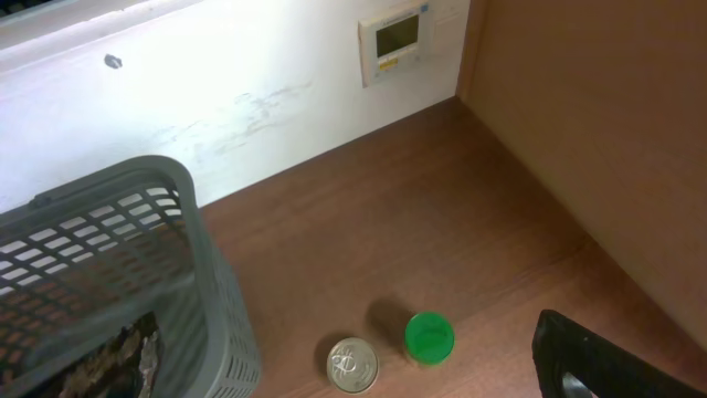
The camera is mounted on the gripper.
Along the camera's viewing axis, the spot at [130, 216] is 46.9 cm out.
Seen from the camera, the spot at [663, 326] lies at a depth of 53.3 cm.
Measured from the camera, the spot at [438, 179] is 70.7 cm away.
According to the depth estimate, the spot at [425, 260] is 62.2 cm from the camera.
